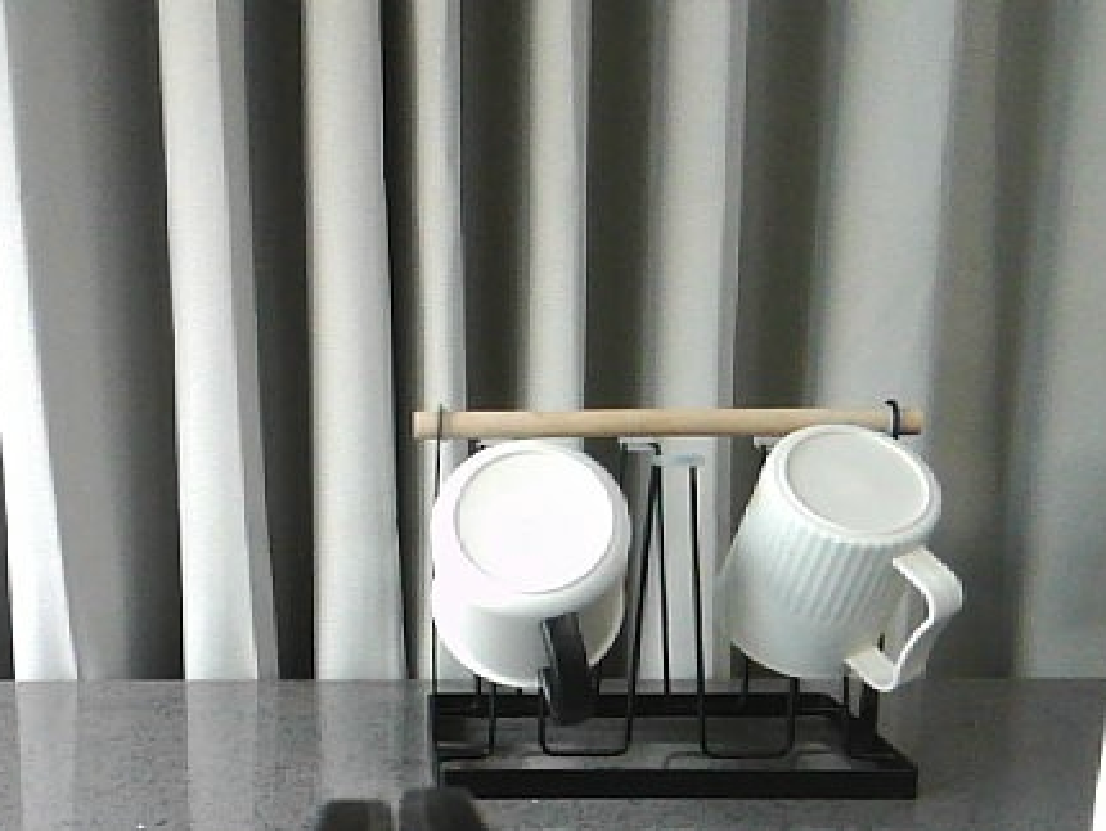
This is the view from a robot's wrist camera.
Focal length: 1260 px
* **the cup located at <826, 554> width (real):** 0.098 m
